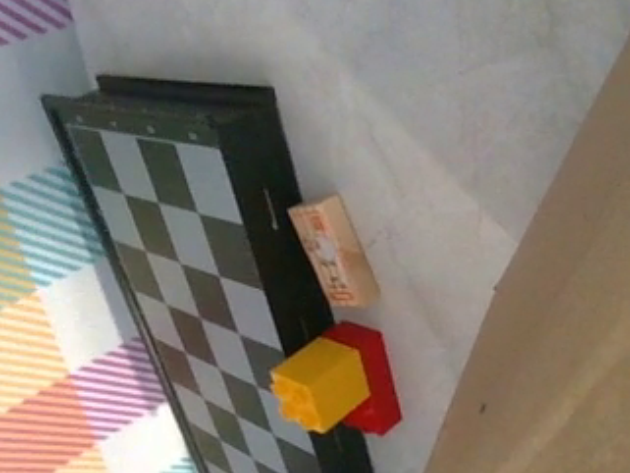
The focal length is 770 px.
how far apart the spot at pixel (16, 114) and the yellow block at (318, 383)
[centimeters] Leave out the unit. 27.7
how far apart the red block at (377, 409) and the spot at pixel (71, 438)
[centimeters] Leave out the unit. 34.4
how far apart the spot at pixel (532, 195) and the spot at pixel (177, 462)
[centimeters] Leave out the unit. 57.6
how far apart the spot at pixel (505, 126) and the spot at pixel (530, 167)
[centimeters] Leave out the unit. 1.9
